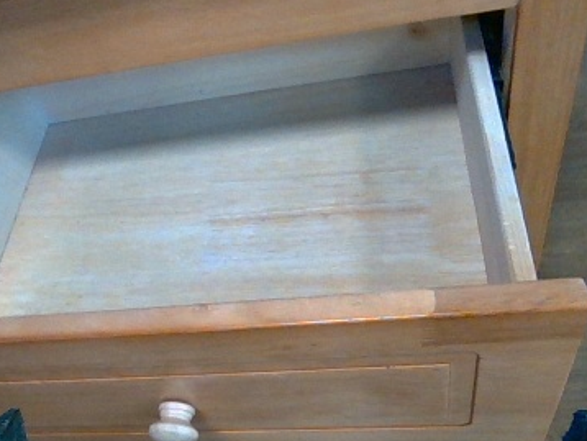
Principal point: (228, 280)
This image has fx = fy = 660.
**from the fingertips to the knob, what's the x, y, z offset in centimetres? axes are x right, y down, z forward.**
(-3.4, 4.9, 22.3)

